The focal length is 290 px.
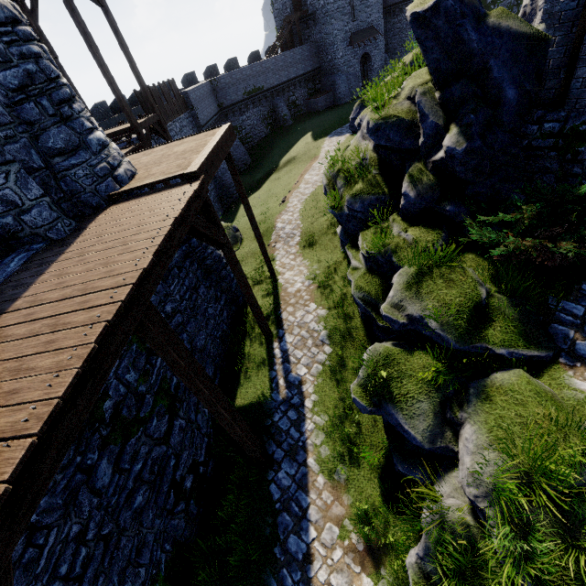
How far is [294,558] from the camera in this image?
589 cm

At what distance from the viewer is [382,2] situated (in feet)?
122

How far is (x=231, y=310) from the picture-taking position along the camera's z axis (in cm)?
1134

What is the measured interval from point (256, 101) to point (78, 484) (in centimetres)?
3834

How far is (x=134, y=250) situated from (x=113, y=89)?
42.6 ft

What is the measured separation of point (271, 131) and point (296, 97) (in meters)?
5.80

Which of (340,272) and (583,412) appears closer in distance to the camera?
(583,412)

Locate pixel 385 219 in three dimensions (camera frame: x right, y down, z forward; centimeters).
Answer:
(284, -225, 895)

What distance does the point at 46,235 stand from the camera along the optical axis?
5.91 meters

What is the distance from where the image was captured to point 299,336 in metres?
9.91

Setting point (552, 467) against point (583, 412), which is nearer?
point (552, 467)

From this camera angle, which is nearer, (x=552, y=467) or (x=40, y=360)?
(x=40, y=360)

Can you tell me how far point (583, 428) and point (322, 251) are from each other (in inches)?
406

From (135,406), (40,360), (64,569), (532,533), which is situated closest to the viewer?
(40,360)

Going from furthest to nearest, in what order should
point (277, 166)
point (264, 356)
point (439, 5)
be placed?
point (277, 166), point (264, 356), point (439, 5)

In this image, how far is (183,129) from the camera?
21984 mm

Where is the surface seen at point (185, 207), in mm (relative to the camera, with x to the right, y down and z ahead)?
(-2061, -1640, 5613)

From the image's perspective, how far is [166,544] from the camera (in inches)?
230

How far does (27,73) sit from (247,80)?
31.7 meters

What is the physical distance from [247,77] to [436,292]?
3528cm

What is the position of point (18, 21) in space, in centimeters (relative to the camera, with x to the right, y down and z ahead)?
(-565, -559, 604)

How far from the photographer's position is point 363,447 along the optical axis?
23.2 ft

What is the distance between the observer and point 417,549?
4836 mm
